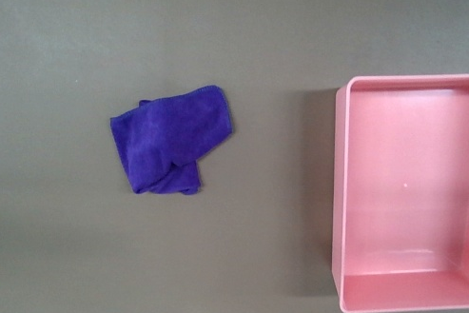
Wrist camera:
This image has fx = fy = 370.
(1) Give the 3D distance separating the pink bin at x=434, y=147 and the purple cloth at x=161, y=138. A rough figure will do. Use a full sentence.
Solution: The segment joining the pink bin at x=434, y=147 and the purple cloth at x=161, y=138 has a length of 40 centimetres.
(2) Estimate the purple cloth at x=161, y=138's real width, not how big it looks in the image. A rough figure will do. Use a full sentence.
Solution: The span of the purple cloth at x=161, y=138 from edge to edge is 17 centimetres.
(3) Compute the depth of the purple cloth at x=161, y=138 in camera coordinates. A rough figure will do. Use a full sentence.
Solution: Looking through the camera, the purple cloth at x=161, y=138 is about 51 centimetres away.
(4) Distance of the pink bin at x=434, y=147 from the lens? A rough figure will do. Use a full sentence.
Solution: The pink bin at x=434, y=147 has a depth from the camera of 56 centimetres.
